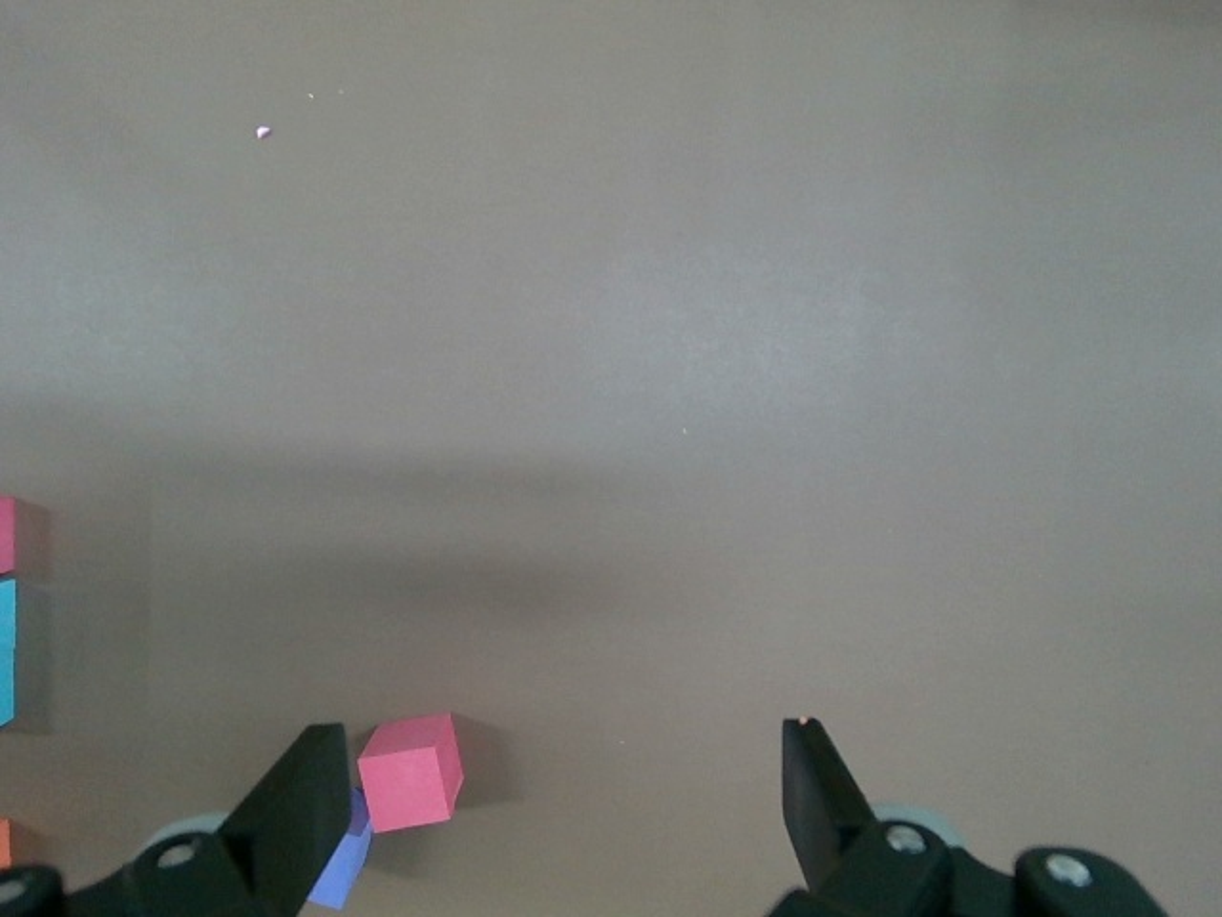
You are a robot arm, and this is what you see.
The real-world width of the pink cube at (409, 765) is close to 0.074 m.
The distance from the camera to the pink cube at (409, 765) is 0.541 m.
